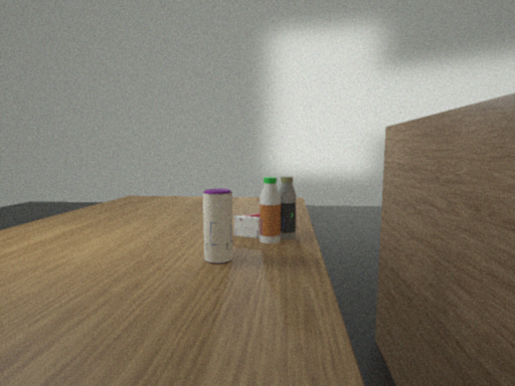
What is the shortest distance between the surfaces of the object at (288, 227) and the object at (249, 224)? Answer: 40 millimetres
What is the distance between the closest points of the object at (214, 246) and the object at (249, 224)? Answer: 146 millimetres
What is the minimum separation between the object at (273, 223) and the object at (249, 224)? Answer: 9 millimetres
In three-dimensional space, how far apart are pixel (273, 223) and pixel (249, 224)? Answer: 74 millimetres
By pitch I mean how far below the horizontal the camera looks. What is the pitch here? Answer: 7°
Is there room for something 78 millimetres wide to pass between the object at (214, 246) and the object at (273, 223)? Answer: yep
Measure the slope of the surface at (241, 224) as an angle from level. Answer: 90°
